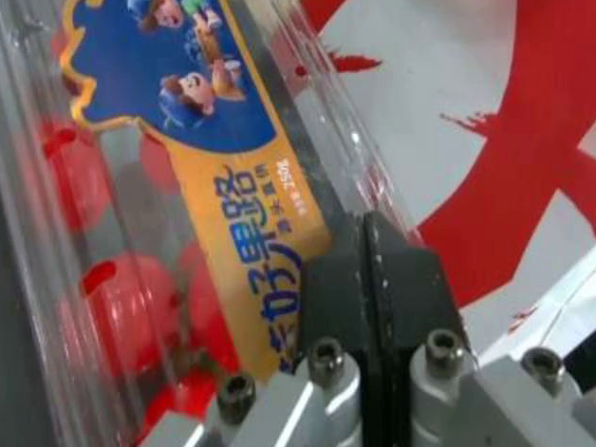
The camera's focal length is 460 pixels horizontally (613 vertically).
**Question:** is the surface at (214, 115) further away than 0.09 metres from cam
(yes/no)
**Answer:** yes

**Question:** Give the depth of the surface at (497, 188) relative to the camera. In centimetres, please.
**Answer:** Maybe 27.5 centimetres.

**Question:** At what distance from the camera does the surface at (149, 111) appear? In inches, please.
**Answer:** Somewhere near 7.0 inches.

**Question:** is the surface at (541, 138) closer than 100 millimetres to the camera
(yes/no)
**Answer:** no

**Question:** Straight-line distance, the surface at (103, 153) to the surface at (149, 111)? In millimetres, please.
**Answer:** Somewhere around 21 millimetres.

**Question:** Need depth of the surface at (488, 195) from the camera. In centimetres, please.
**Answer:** The depth is 27.8 centimetres.

